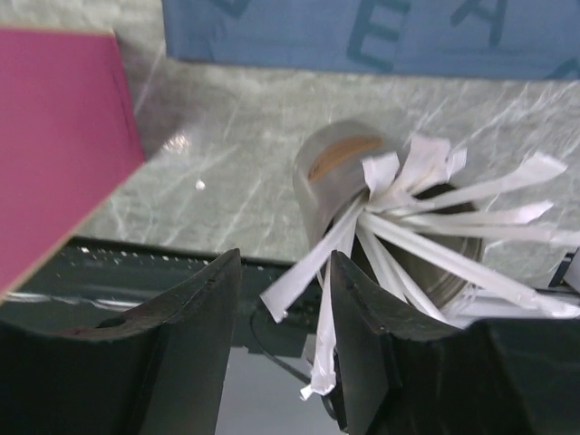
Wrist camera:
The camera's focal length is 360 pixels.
nearer to lens (the spot at pixel (57, 97) / the spot at pixel (256, 215)): the spot at pixel (57, 97)
depth to the spot at pixel (75, 256): 36.2 centimeters
nearest to cam (the spot at pixel (465, 292)|the spot at pixel (91, 245)): the spot at pixel (465, 292)
3D distance between the spot at pixel (465, 292) and the spot at pixel (91, 245): 34.5 centimeters
the spot at pixel (83, 323) range from camera: 39.0 centimeters
depth of the spot at pixel (134, 195): 34.2 centimeters
